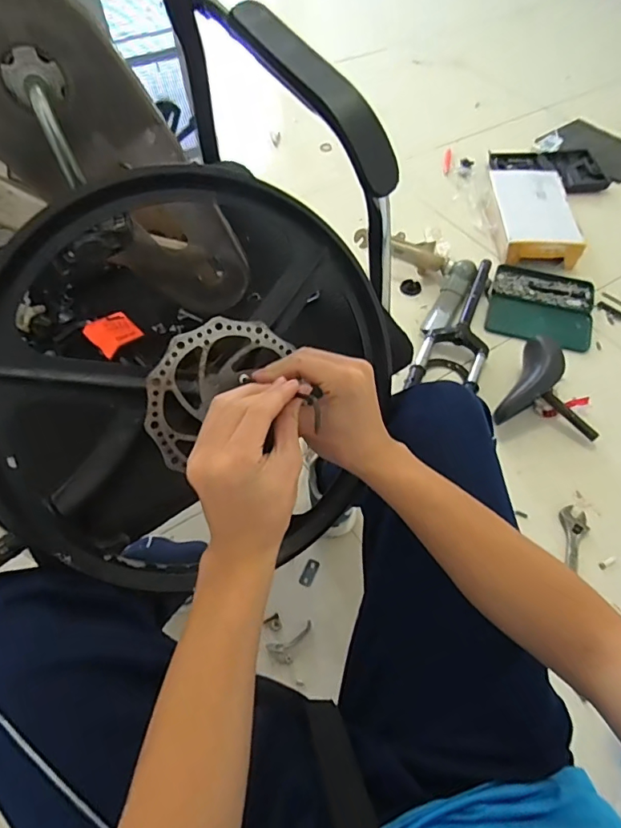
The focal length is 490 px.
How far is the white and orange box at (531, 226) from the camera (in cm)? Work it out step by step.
Opposite edges: (537, 170), (537, 261)
Physical span ~ 26.7 cm
Span in pixels = 261 - 170 = 91 px
Depth = focal length * physical span / span in pixels = 490 * 26.7 / 91 = 143.8 cm
